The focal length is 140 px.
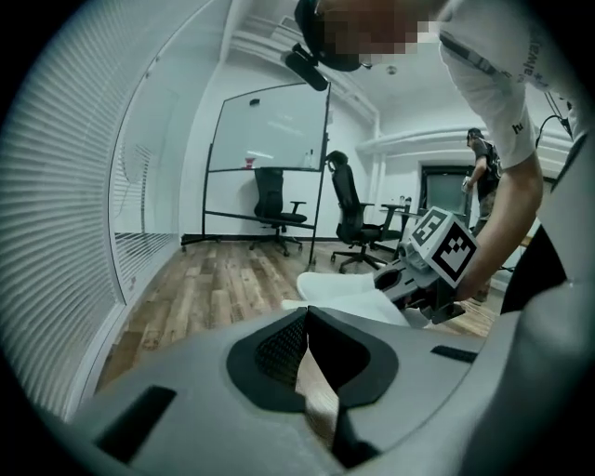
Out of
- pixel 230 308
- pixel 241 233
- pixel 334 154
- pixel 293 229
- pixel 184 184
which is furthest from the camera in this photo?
pixel 293 229

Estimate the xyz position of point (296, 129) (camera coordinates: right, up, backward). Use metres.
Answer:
(-0.051, 0.843, -0.940)

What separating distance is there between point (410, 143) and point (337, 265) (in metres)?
2.410

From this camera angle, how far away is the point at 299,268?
46.43 inches

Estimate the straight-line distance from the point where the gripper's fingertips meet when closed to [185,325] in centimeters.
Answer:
65.5

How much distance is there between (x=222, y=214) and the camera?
4.015 ft

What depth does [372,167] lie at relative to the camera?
2503 mm

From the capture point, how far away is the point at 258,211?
1.521 metres

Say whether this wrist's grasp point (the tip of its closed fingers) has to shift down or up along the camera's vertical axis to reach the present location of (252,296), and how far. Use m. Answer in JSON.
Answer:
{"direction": "down", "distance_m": 0.275}

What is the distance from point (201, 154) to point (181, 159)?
277 millimetres

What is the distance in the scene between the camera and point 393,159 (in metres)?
2.234

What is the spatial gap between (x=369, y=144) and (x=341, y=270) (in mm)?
2445

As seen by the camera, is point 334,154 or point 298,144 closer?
point 298,144

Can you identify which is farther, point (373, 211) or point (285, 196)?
point (373, 211)

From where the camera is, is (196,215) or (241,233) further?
(241,233)

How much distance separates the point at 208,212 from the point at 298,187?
4.208 ft

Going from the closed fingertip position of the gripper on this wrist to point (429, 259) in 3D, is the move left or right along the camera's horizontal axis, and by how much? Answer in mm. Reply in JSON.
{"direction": "right", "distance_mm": 135}

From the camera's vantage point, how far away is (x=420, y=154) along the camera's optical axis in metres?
1.816

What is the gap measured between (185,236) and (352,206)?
1.908 meters

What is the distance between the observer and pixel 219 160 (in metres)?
1.132

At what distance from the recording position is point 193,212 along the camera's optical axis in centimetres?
144.2

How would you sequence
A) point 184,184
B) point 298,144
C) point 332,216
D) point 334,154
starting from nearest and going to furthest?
point 298,144 → point 334,154 → point 184,184 → point 332,216

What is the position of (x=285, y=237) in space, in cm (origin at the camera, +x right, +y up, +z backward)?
(-23.1, -0.3, -193.2)

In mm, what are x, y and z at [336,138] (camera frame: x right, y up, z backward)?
(608, 1809, -2208)

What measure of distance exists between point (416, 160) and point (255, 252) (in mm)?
2981

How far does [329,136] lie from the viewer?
7.028 ft

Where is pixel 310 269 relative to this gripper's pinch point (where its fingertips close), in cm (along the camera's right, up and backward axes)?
(6.4, -22.0, -107.2)
